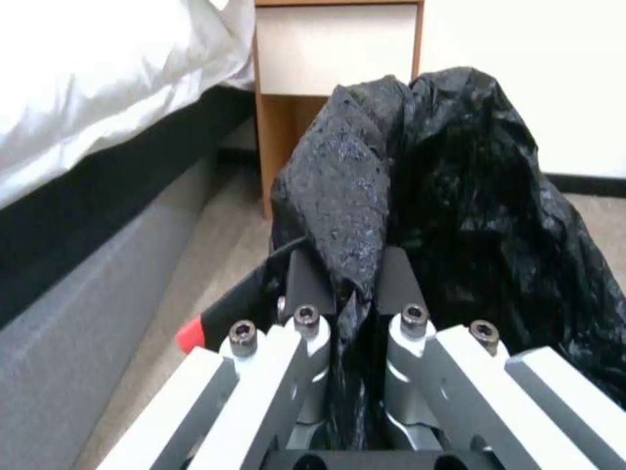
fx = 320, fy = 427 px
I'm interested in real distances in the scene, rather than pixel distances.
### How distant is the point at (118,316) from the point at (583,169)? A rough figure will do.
1.29 meters.

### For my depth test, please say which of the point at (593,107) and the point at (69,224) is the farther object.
The point at (593,107).

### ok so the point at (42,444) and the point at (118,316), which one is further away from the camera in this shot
The point at (118,316).

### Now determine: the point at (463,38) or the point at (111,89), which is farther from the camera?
The point at (463,38).

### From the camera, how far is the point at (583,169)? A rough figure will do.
1.00 meters.

